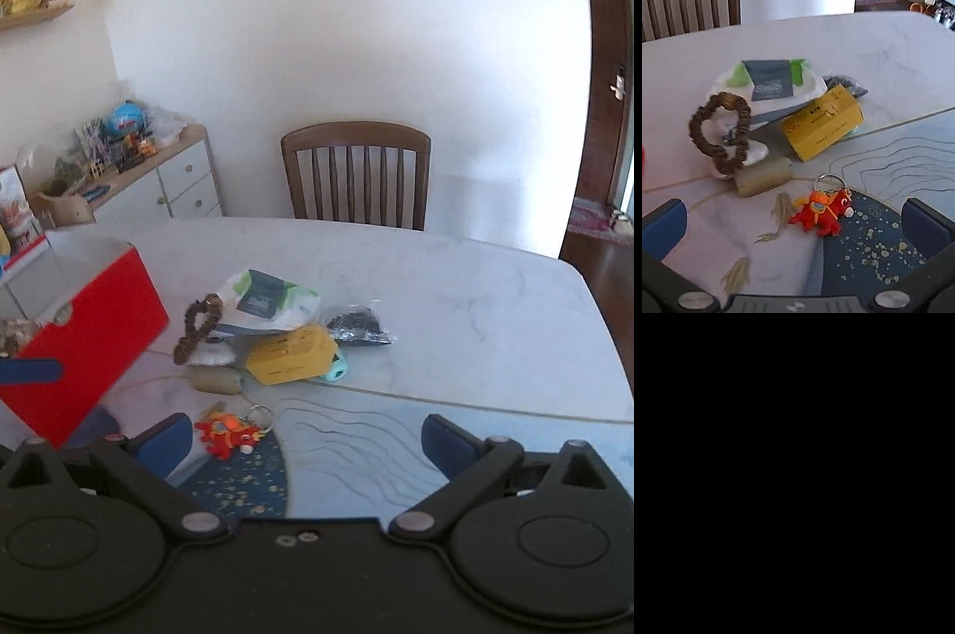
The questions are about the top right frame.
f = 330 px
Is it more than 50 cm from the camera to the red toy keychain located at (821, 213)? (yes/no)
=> No
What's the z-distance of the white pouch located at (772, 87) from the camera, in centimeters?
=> 30 cm
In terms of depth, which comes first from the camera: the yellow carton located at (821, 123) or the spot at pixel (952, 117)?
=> The yellow carton located at (821, 123)
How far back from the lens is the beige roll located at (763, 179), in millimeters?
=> 283 mm
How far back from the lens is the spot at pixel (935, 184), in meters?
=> 0.30 m
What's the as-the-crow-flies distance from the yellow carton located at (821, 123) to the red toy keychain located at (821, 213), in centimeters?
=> 8 cm
